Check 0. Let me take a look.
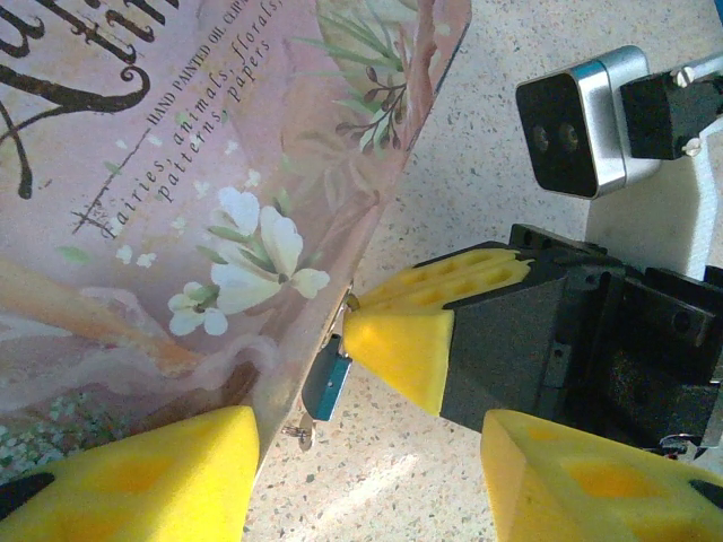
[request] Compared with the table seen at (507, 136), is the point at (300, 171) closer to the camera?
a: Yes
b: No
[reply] a
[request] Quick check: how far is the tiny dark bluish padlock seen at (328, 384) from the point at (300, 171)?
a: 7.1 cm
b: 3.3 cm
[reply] a
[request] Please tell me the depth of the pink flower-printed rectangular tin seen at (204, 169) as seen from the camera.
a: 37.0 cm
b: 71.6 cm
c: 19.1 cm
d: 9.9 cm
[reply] d
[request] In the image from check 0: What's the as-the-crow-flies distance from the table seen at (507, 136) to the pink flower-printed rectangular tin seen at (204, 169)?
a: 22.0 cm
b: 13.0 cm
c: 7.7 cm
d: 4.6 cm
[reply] a
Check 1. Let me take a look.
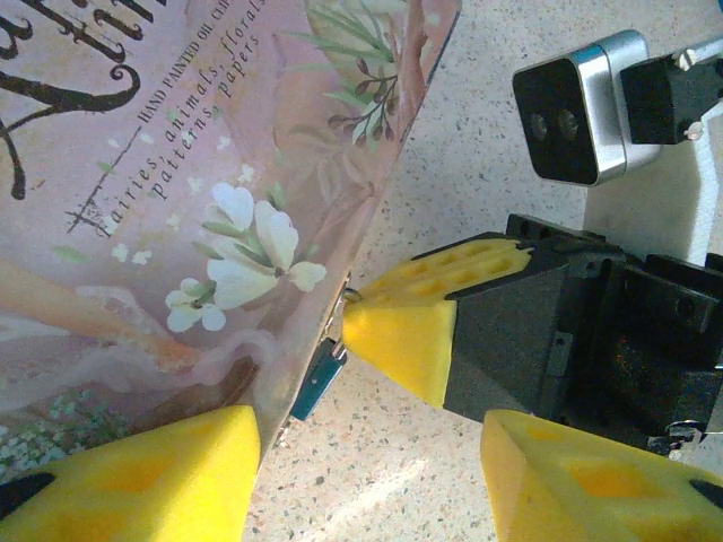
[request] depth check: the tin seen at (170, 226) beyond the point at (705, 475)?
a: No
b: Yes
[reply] b
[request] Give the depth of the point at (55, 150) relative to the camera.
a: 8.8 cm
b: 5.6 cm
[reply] a
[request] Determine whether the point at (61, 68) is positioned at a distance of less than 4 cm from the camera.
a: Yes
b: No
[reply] b
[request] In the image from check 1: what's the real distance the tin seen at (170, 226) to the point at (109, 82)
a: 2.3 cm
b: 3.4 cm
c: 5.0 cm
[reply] b
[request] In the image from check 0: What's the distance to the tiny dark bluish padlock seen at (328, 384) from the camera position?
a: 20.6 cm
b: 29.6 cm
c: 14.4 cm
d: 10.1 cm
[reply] c
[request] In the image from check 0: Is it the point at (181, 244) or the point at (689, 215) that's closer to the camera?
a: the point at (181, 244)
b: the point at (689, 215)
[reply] a
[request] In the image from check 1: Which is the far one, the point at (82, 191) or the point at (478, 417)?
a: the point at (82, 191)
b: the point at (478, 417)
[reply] b
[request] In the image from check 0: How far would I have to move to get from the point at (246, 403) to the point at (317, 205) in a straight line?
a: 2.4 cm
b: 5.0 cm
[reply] b
